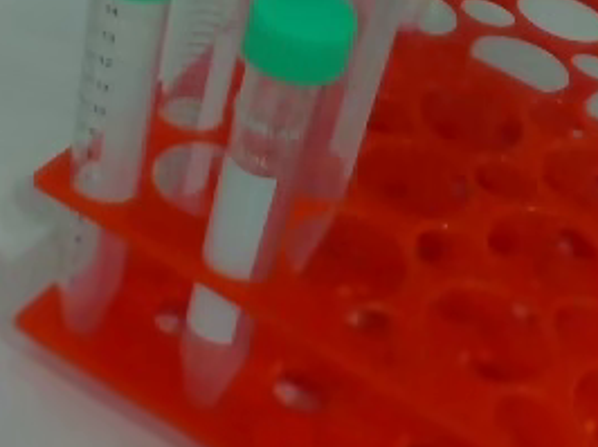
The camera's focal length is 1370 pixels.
| camera depth of point <270, 362> | 33.7 cm |
| depth of point <84, 418> | 32.4 cm |
| foreground pick, point <554, 99> vs point <295, 120> | point <295, 120> |
| point <536, 113> or point <239, 37> farther away | point <536, 113> |
